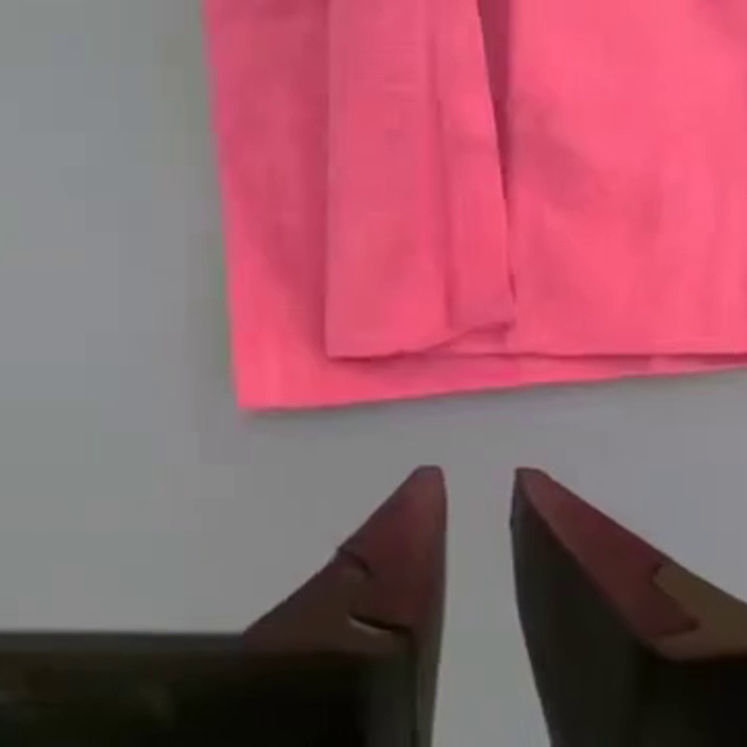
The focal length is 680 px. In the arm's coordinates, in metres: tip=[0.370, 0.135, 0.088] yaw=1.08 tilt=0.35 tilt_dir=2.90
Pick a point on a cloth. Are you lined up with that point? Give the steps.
Cloth: pixel (567, 189)
Going straight down, the gripper lands at: (485, 431)
Gap right in the image: about 0.024 m
Gap up in the image: about 0.072 m
Image right, in the arm's axes = (cos(yaw), sin(yaw)) = (cos(1.08), sin(1.08)) = (0.471, 0.882)
Image up, in the arm's axes = (-sin(yaw), cos(yaw)) = (-0.882, 0.471)
Move = gap right * image right + gap up * image up = 0.024 * (0.471, 0.882) + 0.072 * (-0.882, 0.471) = (-0.052, 0.055) m
Target = tip + move = (0.370, 0.135) + (-0.052, 0.055) = (0.318, 0.190) m
Distance to move = sqrt((-0.052)^2 + 0.055^2) = 0.076 m
Lined up (within 0.02 m)? 0.076 >= 0.02, so no
